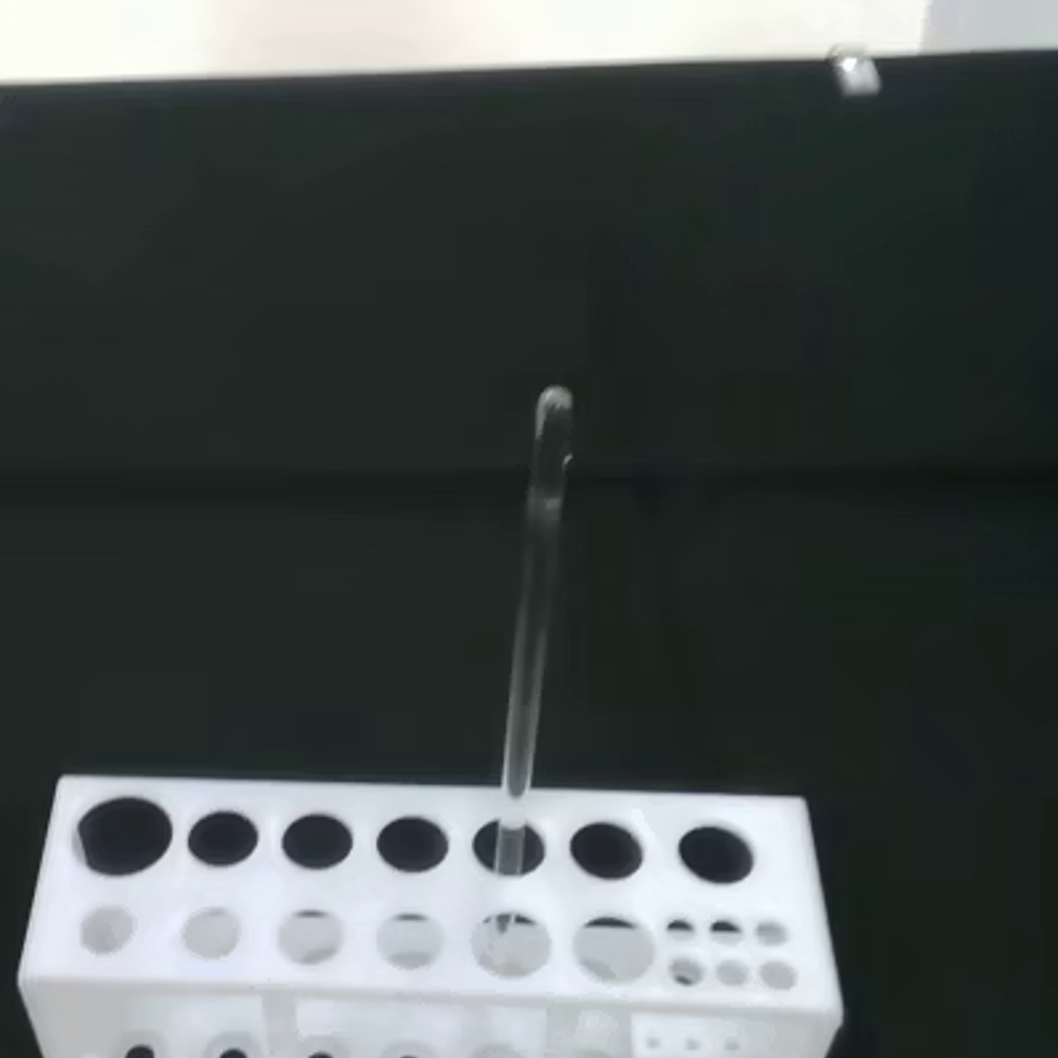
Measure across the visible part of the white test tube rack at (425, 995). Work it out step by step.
Physical span ~ 22.6 cm
Opposite edges: (21, 992), (840, 1014)
Span in the image = sqrt((840 - 21)**2 + (1014 - 992)**2) = 819 px
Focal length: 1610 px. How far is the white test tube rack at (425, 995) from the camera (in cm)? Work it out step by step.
Depth = focal length * physical span / span in the image = 1610 * 22.6 / 819 = 44.4 cm
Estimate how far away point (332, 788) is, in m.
0.498
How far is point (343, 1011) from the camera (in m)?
0.527
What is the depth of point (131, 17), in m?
2.109
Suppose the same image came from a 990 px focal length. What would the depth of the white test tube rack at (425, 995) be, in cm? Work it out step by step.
Depth = focal length * physical span / span in the image = 990 * 22.6 / 819 = 27.3 cm
